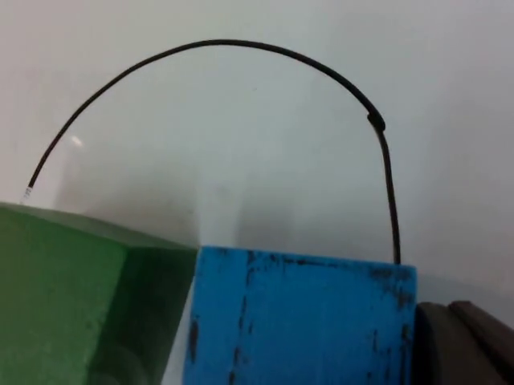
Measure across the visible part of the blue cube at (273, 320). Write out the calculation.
True span ≈ 4.7 cm
Opposite edges: (191, 315), (413, 330)
Span in pixels = sqrt((413 - 191)^2 + (330 - 315)^2) = 223 px
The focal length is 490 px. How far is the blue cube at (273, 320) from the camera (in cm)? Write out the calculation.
Distance from the camera = focal length * true span / span in pixels = 490 * 4.7 / 223 = 10.3 cm
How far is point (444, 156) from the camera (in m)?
0.155
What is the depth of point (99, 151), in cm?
18.4
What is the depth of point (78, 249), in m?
0.123
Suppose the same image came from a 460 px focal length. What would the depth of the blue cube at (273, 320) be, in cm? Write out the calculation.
Distance from the camera = focal length * true span / span in pixels = 460 * 4.7 / 223 = 9.7 cm
